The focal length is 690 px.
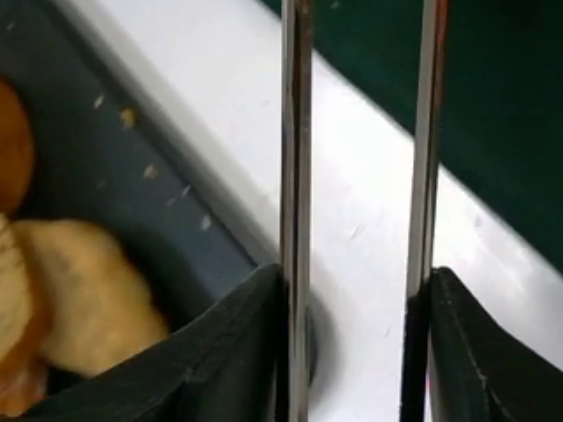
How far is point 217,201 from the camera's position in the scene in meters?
0.354

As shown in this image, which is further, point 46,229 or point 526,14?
point 46,229

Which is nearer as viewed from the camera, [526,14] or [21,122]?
[526,14]

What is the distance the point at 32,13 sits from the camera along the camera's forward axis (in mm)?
423

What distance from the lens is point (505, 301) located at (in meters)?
0.293

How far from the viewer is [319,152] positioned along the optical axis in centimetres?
33.8

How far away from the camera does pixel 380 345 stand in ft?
1.037

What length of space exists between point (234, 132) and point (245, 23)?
58 millimetres

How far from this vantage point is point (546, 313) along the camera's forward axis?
286 mm

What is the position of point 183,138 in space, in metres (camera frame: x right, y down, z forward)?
(-0.050, -0.038, 0.372)

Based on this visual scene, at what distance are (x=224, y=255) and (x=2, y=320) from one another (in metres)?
0.102

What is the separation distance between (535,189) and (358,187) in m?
0.084

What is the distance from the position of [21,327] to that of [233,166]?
12.1 cm

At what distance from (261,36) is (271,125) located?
48 millimetres

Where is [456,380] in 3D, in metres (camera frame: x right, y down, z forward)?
(0.024, 0.023, 0.091)

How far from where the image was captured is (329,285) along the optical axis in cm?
32.9

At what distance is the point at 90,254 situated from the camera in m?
0.344

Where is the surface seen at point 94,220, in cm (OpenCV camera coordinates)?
(-9.9, 0.5, 39.0)

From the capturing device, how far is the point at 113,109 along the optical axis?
39.1 cm

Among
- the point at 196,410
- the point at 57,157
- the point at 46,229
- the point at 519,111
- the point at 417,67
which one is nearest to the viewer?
the point at 196,410

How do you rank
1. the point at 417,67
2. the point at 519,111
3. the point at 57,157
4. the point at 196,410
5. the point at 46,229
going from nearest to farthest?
the point at 196,410 → the point at 519,111 → the point at 417,67 → the point at 46,229 → the point at 57,157

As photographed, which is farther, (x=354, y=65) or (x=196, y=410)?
(x=354, y=65)

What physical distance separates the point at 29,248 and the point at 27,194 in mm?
65
